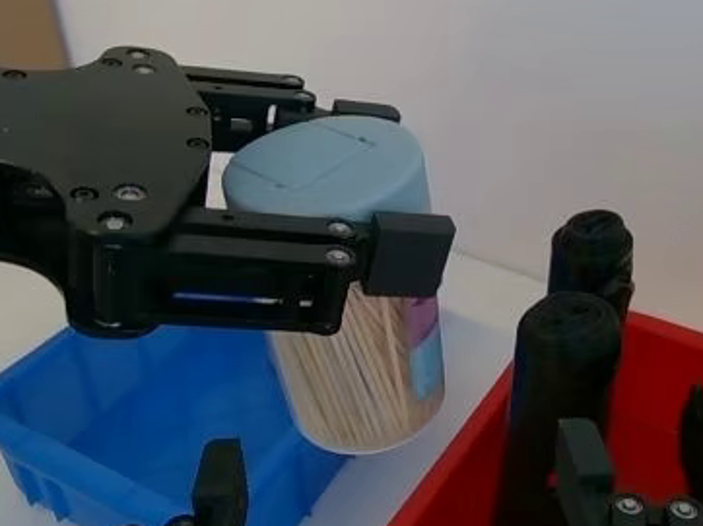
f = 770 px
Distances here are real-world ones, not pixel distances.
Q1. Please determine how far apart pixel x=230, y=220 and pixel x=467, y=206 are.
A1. 46.5 cm

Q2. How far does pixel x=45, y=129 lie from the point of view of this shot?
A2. 15.8 cm

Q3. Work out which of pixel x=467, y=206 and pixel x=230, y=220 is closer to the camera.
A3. pixel x=230, y=220

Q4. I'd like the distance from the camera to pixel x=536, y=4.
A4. 48.3 cm

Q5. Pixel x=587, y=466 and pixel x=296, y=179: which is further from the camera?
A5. pixel x=296, y=179

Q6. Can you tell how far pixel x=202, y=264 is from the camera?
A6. 14.4 cm

